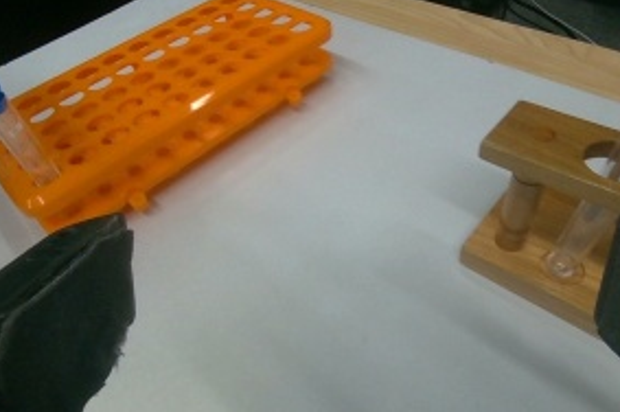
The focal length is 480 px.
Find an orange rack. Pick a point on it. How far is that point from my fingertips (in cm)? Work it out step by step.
Where the fingertips would meet: at (352, 233), depth ~ 11.2 cm
Orange rack: at (125, 117), depth ~ 30.2 cm
Ahead = object depth - fingertip depth = 30.2 - 11.2 = 19.0 cm
Right of the fingertips ~ -12.9 cm
Down from the fingertips ~ -6.2 cm
Straight-line distance = sqrt(ahead**2 + right**2 + down**2) = sqrt(19.0**2 + (-12.9)**2 + (-6.2)**2) = 23.8 cm
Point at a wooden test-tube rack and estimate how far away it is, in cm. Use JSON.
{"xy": [542, 143], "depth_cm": 18.6}
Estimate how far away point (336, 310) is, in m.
0.245
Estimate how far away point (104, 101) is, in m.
0.319
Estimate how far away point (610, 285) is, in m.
0.077
